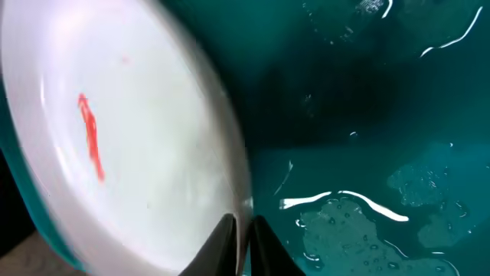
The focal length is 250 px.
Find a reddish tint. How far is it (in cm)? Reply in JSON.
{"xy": [89, 119], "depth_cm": 14.8}
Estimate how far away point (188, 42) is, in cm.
11.4
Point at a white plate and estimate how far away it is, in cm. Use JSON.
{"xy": [104, 53], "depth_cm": 12.7}
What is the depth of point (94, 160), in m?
0.16
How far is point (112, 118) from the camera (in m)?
0.14
